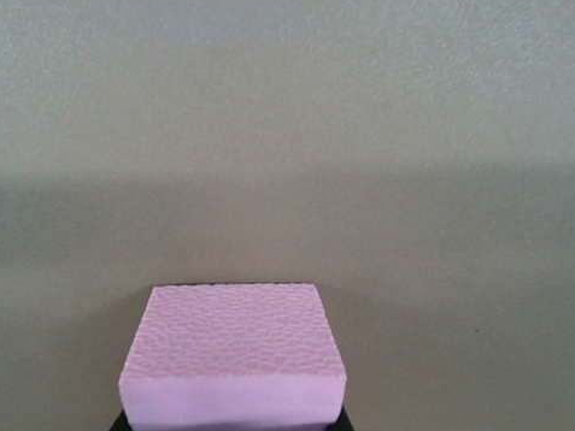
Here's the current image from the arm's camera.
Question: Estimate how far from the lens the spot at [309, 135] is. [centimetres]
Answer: 16.2

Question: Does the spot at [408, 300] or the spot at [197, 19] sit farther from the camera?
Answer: spot at [408, 300]

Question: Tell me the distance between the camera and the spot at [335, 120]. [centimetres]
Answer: 16.2

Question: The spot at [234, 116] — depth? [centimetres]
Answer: 16.0

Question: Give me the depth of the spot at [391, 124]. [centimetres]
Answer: 16.3

